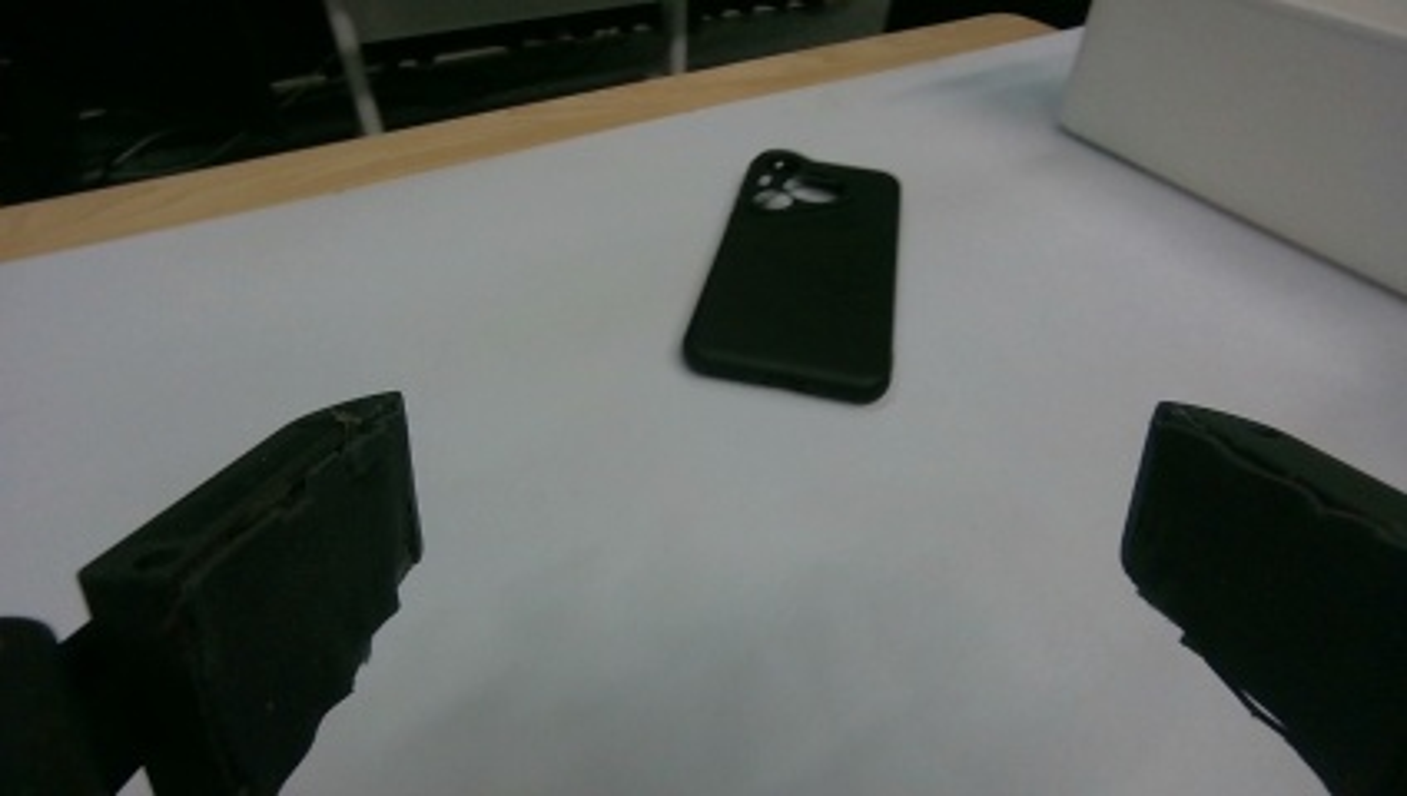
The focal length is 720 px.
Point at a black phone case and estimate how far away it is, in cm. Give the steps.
Position in the image: (794, 313)
Endpoints: (718, 257), (894, 292)
Apparent size = sqrt((894 - 718)^2 + (292 - 257)^2) = 179 px
True size: about 7.4 cm
Depth = focal length * true size / apparent size = 720 * 7.4 / 179 = 29.8 cm
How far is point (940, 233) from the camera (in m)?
0.343
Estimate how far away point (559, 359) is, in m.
0.270
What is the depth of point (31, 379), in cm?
25.2
